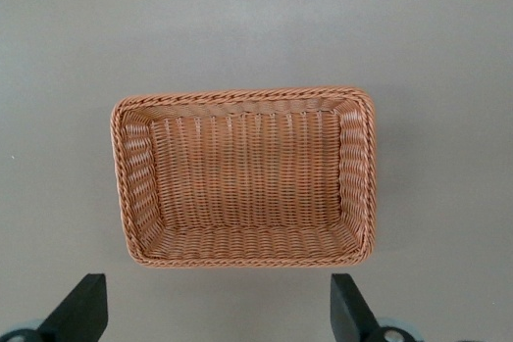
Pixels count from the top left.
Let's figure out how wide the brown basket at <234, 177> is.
24.2 cm
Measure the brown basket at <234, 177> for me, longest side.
34.0 cm
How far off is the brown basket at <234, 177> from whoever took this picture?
56.1 cm
